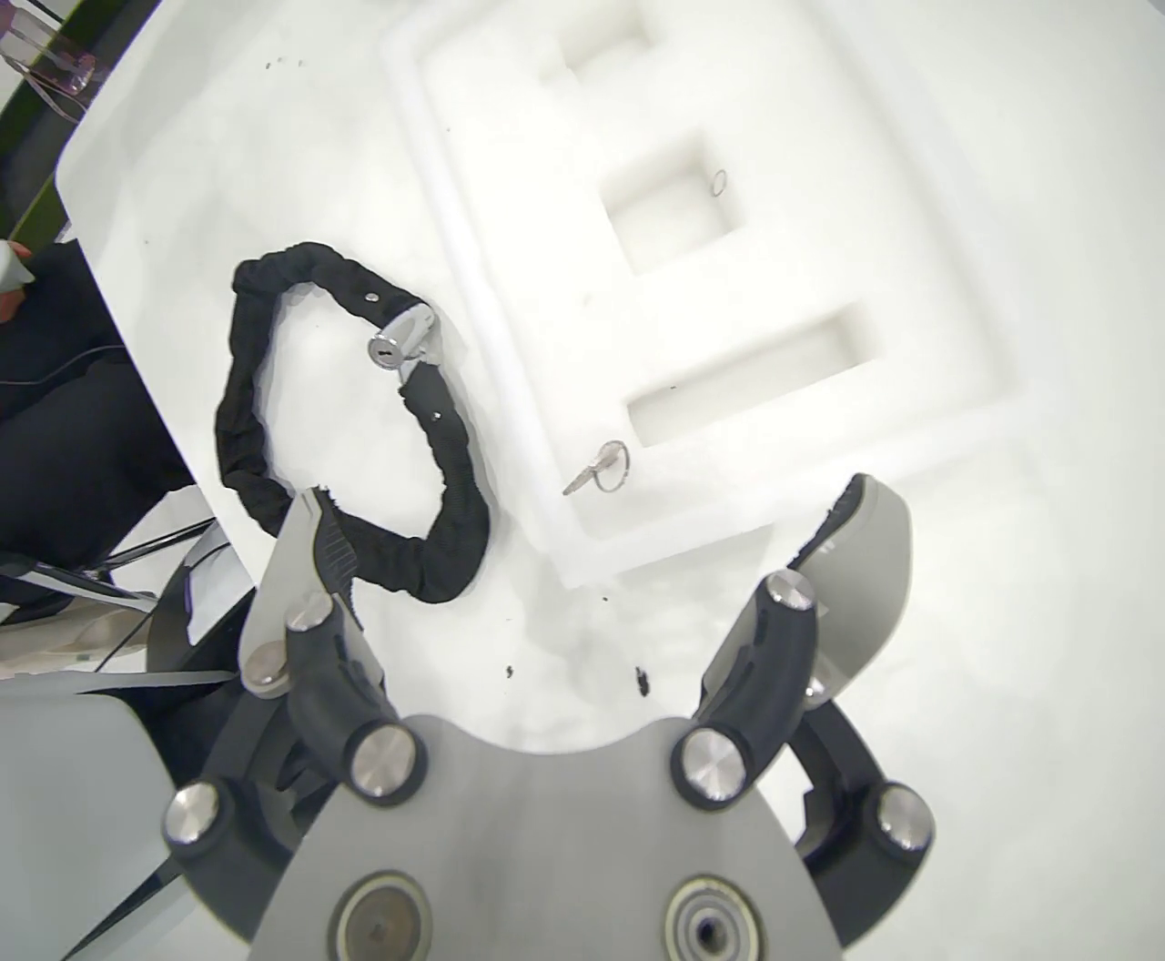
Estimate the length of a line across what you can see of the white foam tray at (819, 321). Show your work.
Real size ~ 21.1 cm
Edges: (467, 307), (952, 142)
Apparent size = sqrt((952 - 467)**2 + (307 - 142)**2) = 512 px
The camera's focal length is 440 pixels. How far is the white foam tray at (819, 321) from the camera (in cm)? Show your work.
Distance from the camera = focal length * real size / apparent size = 440 * 21.1 / 512 = 18.1 cm
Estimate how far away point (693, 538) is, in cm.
17.9
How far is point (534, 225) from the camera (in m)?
0.20
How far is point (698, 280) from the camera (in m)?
0.18
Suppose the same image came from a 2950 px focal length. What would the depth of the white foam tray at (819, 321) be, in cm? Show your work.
Distance from the camera = focal length * real size / apparent size = 2950 * 21.1 / 512 = 121.6 cm
